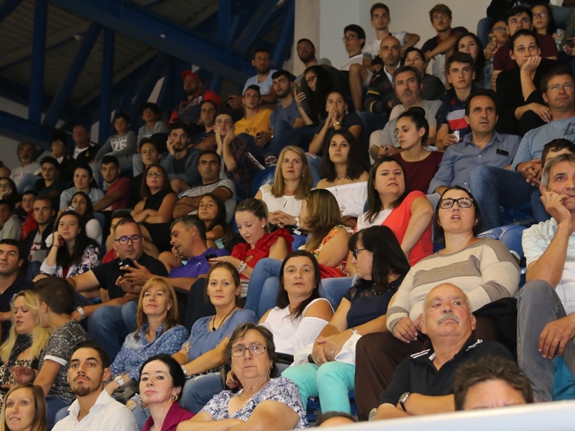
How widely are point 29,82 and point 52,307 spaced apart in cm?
1001

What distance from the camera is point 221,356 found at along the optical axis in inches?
145

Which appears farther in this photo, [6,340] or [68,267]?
[68,267]

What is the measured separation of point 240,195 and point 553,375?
150 inches

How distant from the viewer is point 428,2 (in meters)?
8.04

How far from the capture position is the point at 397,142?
221 inches

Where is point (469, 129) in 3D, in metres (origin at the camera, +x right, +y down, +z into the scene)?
(1.12, -0.53, 5.30)

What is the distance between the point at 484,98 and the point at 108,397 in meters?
2.45

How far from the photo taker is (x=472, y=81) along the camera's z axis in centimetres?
561

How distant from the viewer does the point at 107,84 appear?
10.8 metres

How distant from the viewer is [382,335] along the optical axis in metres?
3.03

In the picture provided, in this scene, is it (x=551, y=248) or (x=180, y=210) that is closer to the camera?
(x=551, y=248)

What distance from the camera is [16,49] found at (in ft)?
41.1

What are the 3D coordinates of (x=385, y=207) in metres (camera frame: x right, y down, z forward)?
(0.48, -0.04, 4.22)

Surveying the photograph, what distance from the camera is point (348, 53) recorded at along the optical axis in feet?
26.1

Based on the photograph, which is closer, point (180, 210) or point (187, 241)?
point (187, 241)

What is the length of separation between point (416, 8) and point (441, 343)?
5.98 metres

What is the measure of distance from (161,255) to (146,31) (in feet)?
10.1

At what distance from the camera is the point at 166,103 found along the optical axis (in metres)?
11.7

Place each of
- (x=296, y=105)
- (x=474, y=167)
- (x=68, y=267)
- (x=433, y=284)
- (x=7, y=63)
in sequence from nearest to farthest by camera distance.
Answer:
(x=433, y=284)
(x=474, y=167)
(x=68, y=267)
(x=296, y=105)
(x=7, y=63)

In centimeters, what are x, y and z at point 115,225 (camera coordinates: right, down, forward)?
(-109, 7, 545)

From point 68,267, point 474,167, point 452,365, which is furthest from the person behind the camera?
point 68,267

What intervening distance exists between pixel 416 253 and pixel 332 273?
1.46 feet
